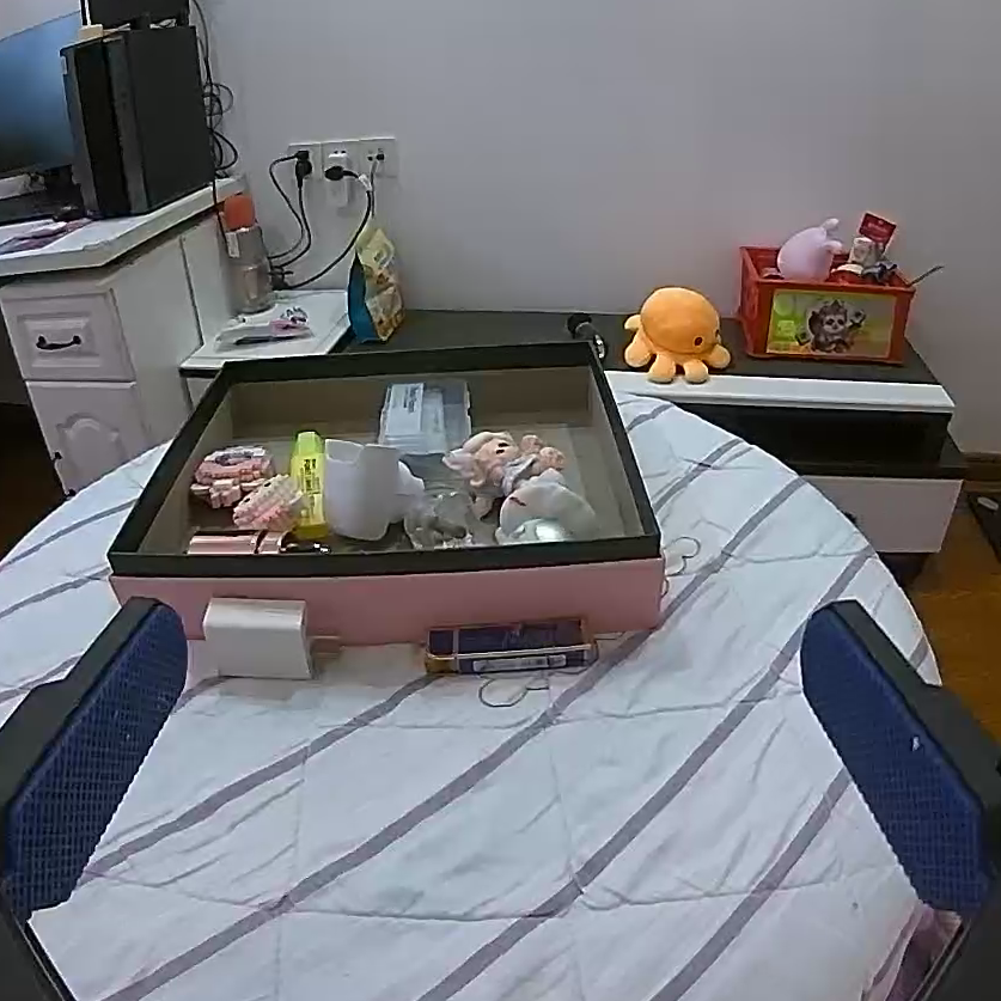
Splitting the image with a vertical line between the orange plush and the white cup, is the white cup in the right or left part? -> Left.
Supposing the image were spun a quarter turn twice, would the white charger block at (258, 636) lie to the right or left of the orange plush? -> Right.
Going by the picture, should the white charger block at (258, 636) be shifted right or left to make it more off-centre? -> Left.
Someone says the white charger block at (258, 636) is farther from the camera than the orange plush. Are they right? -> No.
